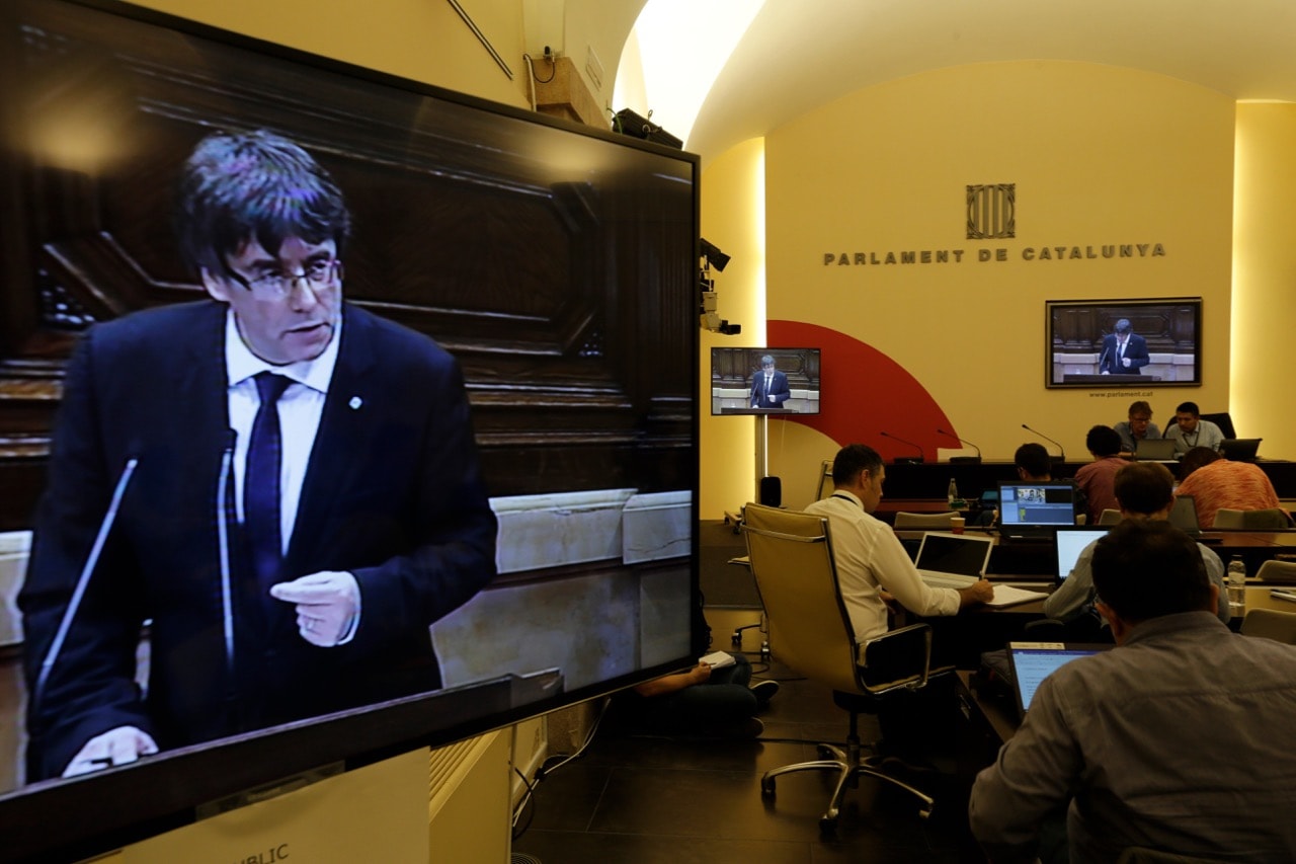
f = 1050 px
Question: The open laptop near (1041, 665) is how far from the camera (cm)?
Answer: Approx. 228.6 cm

